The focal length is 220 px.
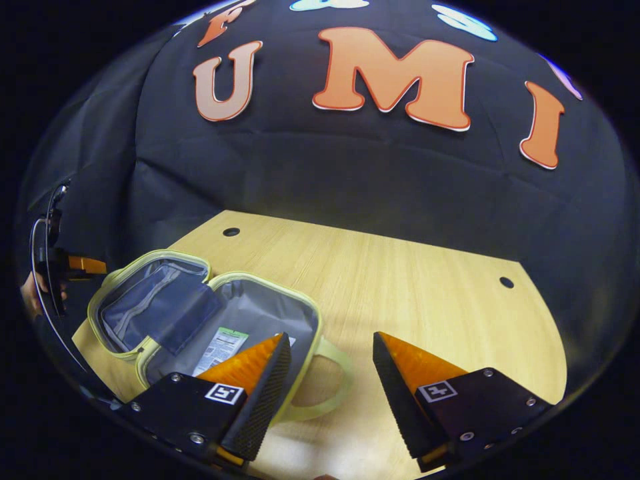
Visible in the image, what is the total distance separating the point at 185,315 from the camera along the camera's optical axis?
0.836 feet

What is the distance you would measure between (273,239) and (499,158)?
642 mm

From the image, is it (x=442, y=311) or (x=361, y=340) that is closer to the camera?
(x=361, y=340)

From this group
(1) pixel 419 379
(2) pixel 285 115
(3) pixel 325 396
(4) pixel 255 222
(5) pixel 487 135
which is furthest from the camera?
(4) pixel 255 222

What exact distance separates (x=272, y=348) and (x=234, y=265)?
0.404 metres

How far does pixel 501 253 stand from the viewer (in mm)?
485

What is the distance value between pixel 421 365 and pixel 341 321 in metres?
0.284

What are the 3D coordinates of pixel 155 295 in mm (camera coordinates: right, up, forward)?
(-324, -117, 312)

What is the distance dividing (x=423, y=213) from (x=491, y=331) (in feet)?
1.219

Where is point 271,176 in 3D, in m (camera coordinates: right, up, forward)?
(-0.138, 0.205, 0.573)

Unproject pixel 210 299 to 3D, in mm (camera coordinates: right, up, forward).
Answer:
(-181, -109, 305)

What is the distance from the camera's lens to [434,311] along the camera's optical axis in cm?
36.5

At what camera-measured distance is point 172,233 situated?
0.728m

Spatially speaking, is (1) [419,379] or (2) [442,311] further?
(2) [442,311]

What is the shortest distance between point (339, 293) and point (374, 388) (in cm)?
22.6

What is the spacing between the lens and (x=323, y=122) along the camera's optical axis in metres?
0.428

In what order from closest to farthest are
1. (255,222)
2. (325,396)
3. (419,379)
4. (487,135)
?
(419,379)
(325,396)
(487,135)
(255,222)

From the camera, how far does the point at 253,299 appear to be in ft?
1.187

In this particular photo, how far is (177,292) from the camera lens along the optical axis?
30.9cm

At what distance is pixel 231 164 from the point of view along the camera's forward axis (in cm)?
57.7

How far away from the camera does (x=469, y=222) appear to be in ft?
1.546

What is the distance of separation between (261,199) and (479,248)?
2.279 ft

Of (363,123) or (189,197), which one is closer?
(363,123)
